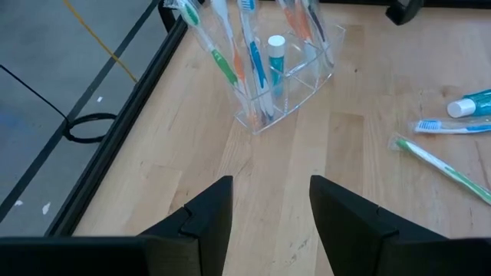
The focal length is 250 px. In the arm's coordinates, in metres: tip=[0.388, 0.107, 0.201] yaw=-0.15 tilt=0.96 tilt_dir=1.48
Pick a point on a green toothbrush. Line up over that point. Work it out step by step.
Green toothbrush: at (408, 146)
Spot straight below the gripper: (275, 260)
Offset right in the image: about 0.182 m
Offset up in the image: about 0.129 m
Image right, in the arm's axes = (cos(yaw), sin(yaw)) = (cos(-0.15), sin(-0.15)) = (0.989, -0.149)
Image up, in the arm's axes = (-sin(yaw), cos(yaw)) = (0.149, 0.989)
Move = offset right * image right + offset up * image up = 0.182 * (0.989, -0.149) + 0.129 * (0.149, 0.989) = (0.199, 0.100) m
New position = tip + move = (0.388, 0.107) + (0.199, 0.100) = (0.587, 0.207) m
Length of the move = sqrt(0.199^2 + 0.100^2) = 0.223 m
Lined up to begin with (within 0.02 m)? 0.223 >= 0.02, so no
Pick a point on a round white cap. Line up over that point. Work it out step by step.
Round white cap: at (461, 107)
Spot straight below the gripper: (275, 260)
Offset right in the image: about 0.260 m
Offset up in the image: about 0.174 m
Image right, in the arm's axes = (cos(yaw), sin(yaw)) = (cos(-0.15), sin(-0.15)) = (0.989, -0.149)
Image up, in the arm's axes = (-sin(yaw), cos(yaw)) = (0.149, 0.989)
Move = offset right * image right + offset up * image up = 0.260 * (0.989, -0.149) + 0.174 * (0.149, 0.989) = (0.283, 0.133) m
New position = tip + move = (0.388, 0.107) + (0.283, 0.133) = (0.671, 0.240) m
Length of the move = sqrt(0.283^2 + 0.133^2) = 0.313 m
Lined up to begin with (within 0.02 m)? 0.313 >= 0.02, so no
